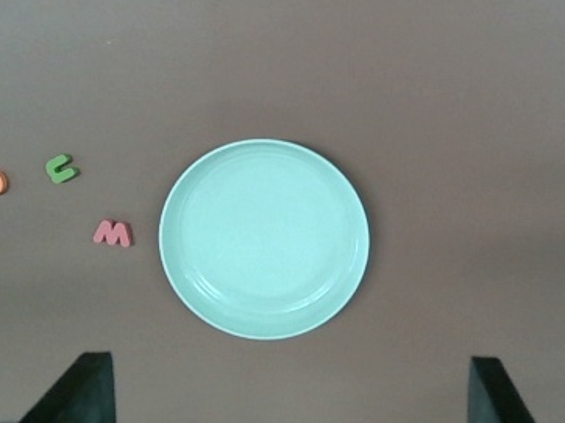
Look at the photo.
Question: Can you tell me the distance from the gripper's fingers to the blue plate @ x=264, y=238? Reply in plain English.
Answer: Straight-line range from the fingertips to the blue plate: 43.1 cm.

